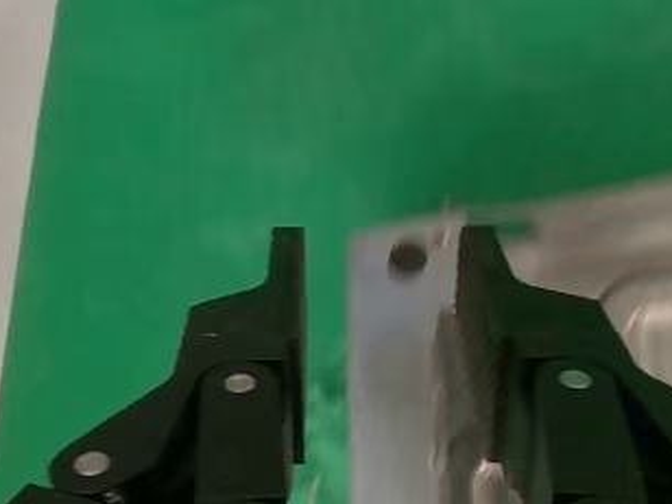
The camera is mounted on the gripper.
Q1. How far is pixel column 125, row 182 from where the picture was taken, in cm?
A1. That's 27.6 centimetres.

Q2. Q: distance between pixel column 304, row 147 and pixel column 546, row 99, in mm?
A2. It's about 64 millimetres.

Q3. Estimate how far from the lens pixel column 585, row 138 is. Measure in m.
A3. Estimated at 0.217 metres.

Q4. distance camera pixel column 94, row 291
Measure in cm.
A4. 26.8 centimetres.

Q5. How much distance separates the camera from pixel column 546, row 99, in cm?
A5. Somewhere near 22.4 centimetres.

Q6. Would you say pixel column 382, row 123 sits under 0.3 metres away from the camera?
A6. yes

